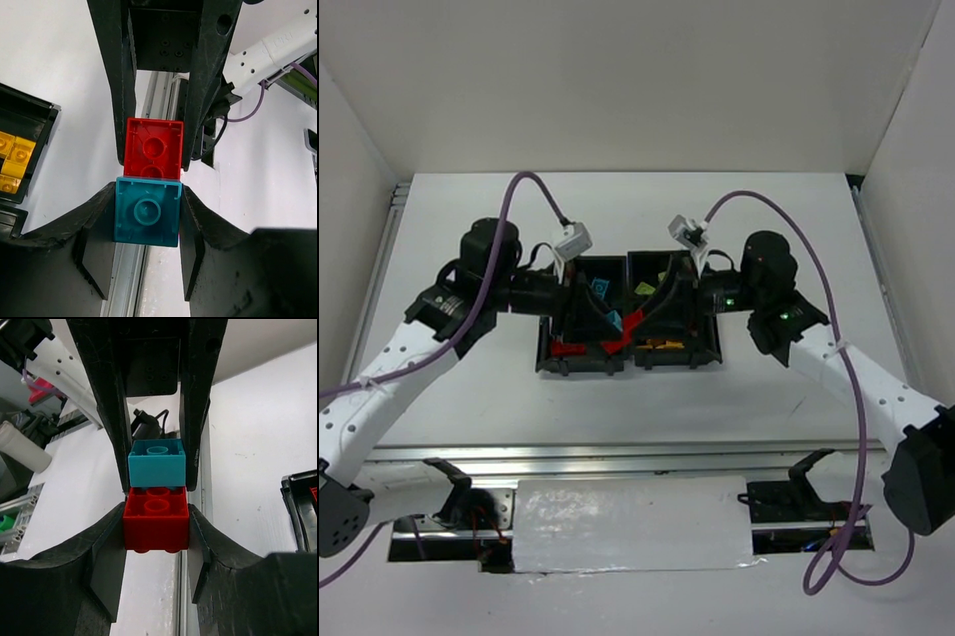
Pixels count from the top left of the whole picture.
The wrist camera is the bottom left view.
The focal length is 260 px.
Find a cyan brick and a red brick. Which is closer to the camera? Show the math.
Cyan brick: pixel (157, 466), depth ≈ 14.4 cm
Red brick: pixel (156, 520), depth ≈ 12.2 cm
Depths: 12.2 < 14.4
Closer: red brick
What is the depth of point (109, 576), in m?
0.096
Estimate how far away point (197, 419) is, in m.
0.145
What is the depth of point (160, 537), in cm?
12.5
